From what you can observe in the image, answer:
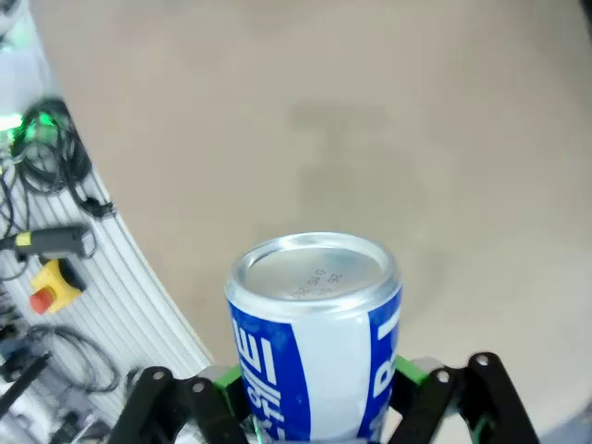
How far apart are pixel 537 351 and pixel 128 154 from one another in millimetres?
558

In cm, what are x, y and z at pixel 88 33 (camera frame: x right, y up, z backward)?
(-21.8, 21.9, -27.8)

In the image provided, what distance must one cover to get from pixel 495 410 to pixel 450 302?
28.5 cm

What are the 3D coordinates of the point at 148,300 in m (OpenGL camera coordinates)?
(-0.227, -0.112, -0.515)

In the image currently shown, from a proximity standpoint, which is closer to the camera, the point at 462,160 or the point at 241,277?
the point at 241,277

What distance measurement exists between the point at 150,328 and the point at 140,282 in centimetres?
9.5

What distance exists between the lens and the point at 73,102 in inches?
12.15

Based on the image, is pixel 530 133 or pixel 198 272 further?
pixel 198 272

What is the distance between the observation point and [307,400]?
0.277ft

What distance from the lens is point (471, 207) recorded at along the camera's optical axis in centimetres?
29.2

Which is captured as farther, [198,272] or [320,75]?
[198,272]

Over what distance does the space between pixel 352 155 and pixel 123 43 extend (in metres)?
0.261

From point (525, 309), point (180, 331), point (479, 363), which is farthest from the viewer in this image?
point (180, 331)

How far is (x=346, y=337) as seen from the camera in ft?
0.260

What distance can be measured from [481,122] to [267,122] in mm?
199

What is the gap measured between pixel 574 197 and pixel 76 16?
0.590m

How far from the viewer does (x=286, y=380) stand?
0.276 feet

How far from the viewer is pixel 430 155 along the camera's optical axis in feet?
0.924

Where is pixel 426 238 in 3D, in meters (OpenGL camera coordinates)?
(0.138, -0.006, -0.309)

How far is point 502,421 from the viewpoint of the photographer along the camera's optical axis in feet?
0.214

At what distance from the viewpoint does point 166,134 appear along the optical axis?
0.311 meters

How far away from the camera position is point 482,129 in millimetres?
264

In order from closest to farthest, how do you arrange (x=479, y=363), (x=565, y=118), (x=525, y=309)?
(x=479, y=363) → (x=565, y=118) → (x=525, y=309)
